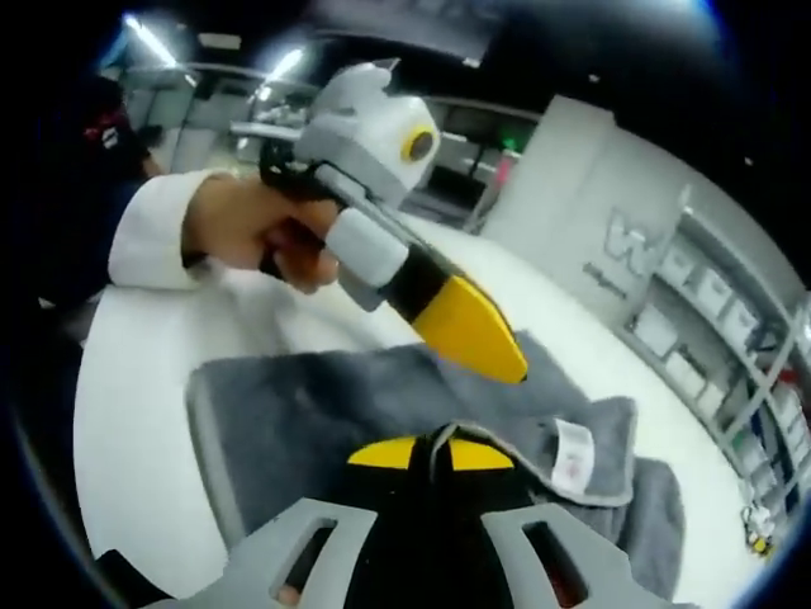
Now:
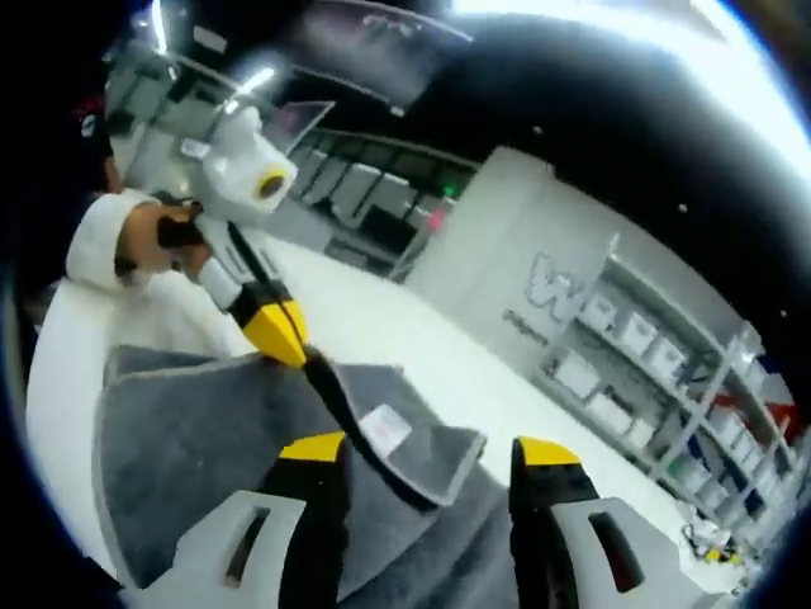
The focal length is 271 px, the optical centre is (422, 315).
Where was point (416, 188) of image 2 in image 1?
[476, 144]
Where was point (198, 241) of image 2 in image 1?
[327, 199]
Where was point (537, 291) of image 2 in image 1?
[614, 243]
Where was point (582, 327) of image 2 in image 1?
[660, 282]
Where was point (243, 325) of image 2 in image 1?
[419, 306]
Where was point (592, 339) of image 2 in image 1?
[669, 295]
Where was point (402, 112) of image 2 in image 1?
[476, 62]
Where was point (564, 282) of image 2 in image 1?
[640, 235]
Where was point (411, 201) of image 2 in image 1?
[473, 157]
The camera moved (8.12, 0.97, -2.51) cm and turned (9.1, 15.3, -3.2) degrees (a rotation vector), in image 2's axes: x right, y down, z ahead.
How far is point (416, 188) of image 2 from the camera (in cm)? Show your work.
Same point in image 1: (476, 144)
Lens distortion: too large to triangulate
Depth ≈ 377.6 cm
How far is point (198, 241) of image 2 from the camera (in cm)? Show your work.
Same point in image 1: (327, 199)
Lens distortion: too large to triangulate
Depth ≈ 13.2 cm
